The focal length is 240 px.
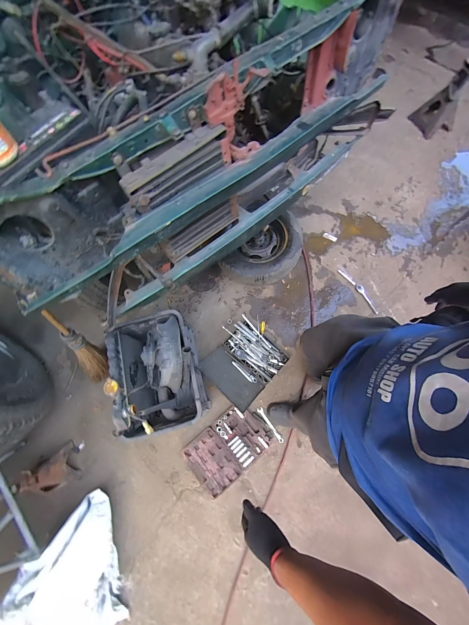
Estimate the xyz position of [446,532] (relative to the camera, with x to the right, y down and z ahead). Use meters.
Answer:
(0.152, 0.158, 0.169)

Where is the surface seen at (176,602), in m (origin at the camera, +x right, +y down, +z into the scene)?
(-0.273, 1.353, 1.099)

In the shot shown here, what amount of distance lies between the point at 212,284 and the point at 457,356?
1.36 m

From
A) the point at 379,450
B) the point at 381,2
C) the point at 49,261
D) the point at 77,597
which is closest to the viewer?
the point at 379,450

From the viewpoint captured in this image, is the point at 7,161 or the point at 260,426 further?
the point at 260,426

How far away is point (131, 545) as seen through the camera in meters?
1.16

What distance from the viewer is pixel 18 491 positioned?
0.99 meters

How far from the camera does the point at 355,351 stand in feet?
1.65

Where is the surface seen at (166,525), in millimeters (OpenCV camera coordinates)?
(-339, 1070, 1180)

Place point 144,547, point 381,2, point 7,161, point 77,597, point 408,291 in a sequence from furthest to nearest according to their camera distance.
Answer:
point 408,291 > point 144,547 > point 77,597 > point 381,2 > point 7,161

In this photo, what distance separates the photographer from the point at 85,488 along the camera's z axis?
1.25m

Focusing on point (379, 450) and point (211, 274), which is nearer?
point (379, 450)

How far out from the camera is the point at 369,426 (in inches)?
11.82

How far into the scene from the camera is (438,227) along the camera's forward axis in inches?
61.96

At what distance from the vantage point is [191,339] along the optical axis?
1289 millimetres

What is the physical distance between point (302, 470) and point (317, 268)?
1153 mm

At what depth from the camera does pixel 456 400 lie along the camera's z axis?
0.20 metres

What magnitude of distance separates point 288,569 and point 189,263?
793 millimetres

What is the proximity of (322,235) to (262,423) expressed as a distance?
1.26 metres

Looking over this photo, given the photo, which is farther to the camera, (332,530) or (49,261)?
(332,530)

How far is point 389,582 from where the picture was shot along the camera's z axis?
0.99 m

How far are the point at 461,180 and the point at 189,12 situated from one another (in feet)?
6.46

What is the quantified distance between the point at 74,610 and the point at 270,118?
214.6cm
